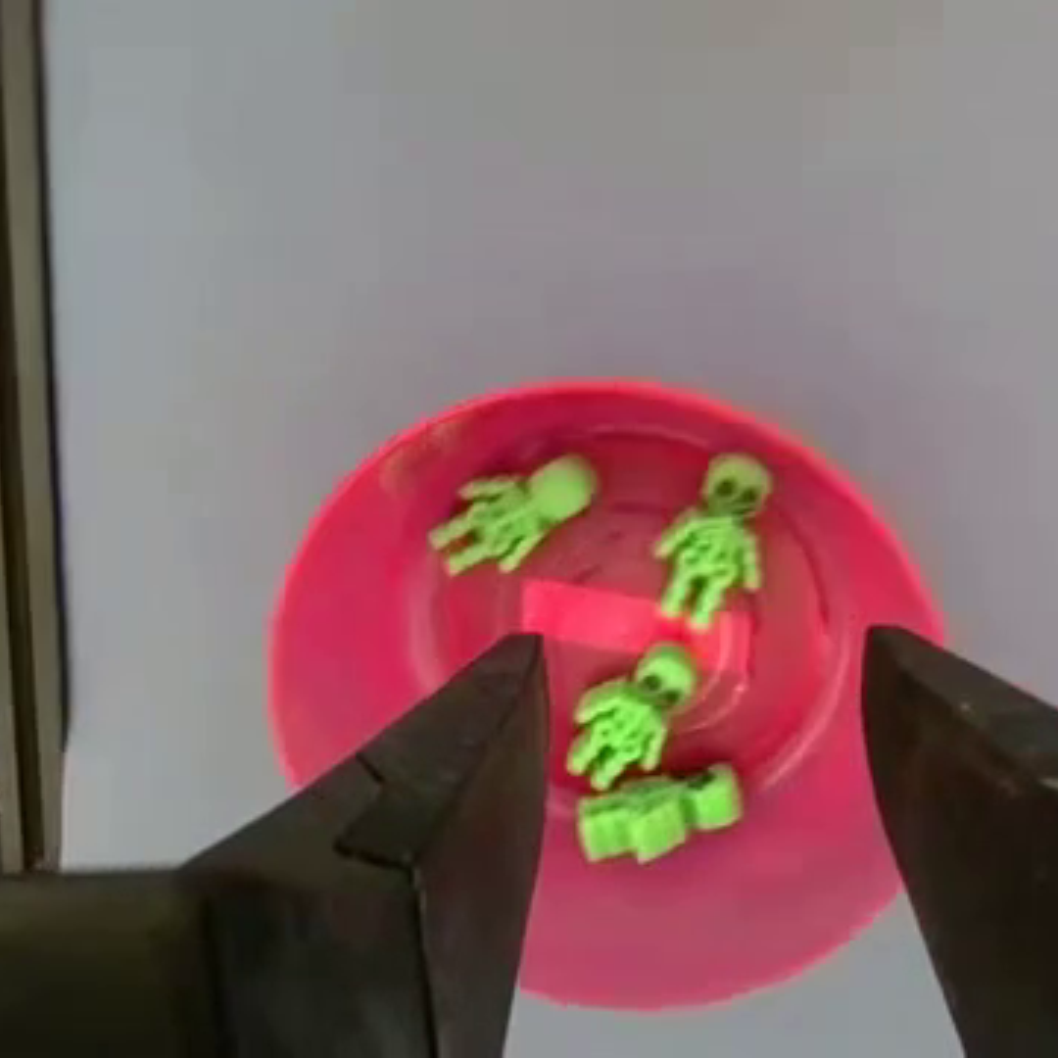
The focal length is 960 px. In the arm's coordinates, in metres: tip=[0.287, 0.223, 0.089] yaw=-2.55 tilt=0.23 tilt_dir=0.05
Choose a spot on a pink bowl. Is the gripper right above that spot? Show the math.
Pink bowl: at (336, 589)
Going straight down, the gripper lands at: (743, 529)
Gap right in the picture ≈ -0.074 m
Gap up in the picture ≈ -0.010 m
Picture right, in the arm's axes = (cos(yaw), sin(yaw)) = (cos(-2.55), sin(-2.55)) = (-0.830, -0.558)
Picture up, in the arm's axes = (-sin(yaw), cos(yaw)) = (0.558, -0.830)
Move = gap right × picture right + gap up × picture up = -0.074 × (-0.830, -0.558) + (-0.010) × (0.558, -0.830) = (0.056, 0.050) m
Goal = tip + move = (0.287, 0.223) + (0.056, 0.050) = (0.343, 0.273) m
Length of the move = √(0.056² + 0.050²) = 0.075 m
Lined up (within 0.02 m)? 0.075 ≥ 0.02, so no
